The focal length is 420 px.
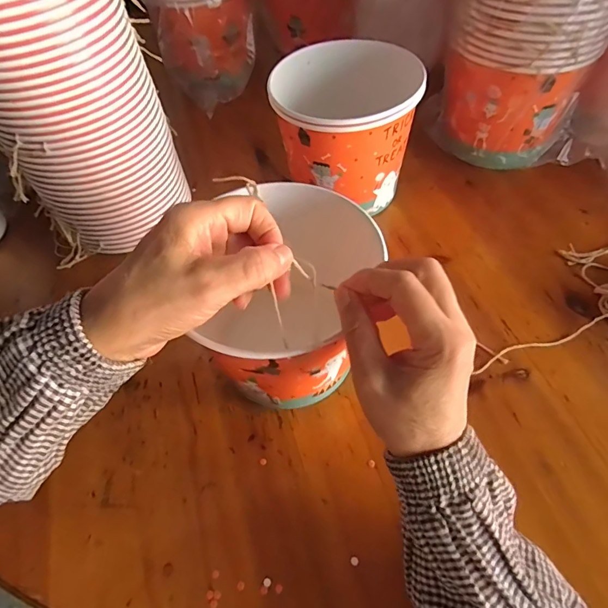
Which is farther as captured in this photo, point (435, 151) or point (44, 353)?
point (435, 151)

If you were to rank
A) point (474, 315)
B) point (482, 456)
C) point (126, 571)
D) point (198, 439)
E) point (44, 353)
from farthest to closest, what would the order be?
point (474, 315), point (198, 439), point (126, 571), point (482, 456), point (44, 353)

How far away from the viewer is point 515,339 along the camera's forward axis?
1.318 feet

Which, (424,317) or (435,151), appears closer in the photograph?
(424,317)

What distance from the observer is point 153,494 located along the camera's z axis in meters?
0.344

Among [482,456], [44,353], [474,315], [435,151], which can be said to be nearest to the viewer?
[44,353]

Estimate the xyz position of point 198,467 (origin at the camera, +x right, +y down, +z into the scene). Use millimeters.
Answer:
(-90, 139, 354)

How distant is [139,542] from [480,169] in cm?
55.8

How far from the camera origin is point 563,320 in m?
0.410

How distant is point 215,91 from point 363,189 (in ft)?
1.144

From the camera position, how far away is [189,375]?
0.408 meters

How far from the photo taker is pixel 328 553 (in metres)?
0.311

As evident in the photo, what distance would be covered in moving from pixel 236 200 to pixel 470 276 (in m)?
0.306

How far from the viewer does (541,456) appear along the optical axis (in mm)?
341

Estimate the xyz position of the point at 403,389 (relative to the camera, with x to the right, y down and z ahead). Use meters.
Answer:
(0.053, 0.045, 0.220)

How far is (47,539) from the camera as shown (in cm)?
32.7

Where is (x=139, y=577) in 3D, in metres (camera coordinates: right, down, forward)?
(-0.122, 0.203, 0.311)

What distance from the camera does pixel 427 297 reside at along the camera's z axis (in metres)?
0.219

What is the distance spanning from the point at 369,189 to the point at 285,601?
395 mm

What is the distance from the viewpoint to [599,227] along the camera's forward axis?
0.473 meters

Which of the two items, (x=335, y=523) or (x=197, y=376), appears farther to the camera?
(x=197, y=376)

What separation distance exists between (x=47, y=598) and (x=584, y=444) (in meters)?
0.430

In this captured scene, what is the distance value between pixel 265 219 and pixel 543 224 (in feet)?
1.287
